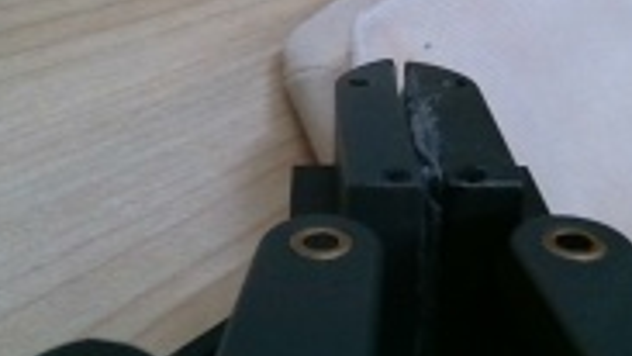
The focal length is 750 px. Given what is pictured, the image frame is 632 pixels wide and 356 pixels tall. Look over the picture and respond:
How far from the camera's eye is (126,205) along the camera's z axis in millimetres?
118

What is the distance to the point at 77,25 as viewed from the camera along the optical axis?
12.8 centimetres

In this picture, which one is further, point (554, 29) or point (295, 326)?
point (554, 29)

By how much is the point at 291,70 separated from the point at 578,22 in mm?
72

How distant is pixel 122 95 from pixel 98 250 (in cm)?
2.8

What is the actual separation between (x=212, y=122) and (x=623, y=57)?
9.7cm

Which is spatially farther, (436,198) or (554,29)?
(554,29)

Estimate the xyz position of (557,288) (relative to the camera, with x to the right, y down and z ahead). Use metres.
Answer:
(0.021, 0.010, 0.066)

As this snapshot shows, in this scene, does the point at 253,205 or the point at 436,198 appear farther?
the point at 253,205

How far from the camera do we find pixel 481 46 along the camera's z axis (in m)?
0.151

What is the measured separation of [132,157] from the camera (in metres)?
0.122

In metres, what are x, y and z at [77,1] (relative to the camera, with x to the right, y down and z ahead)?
(-0.042, -0.031, 0.130)

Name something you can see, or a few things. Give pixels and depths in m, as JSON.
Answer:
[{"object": "sock", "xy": [609, 63], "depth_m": 0.166}]

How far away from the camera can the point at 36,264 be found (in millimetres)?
108

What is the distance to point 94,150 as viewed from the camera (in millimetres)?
120

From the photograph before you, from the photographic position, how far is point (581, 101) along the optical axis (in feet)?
0.520

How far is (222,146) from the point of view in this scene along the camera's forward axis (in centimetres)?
13.1
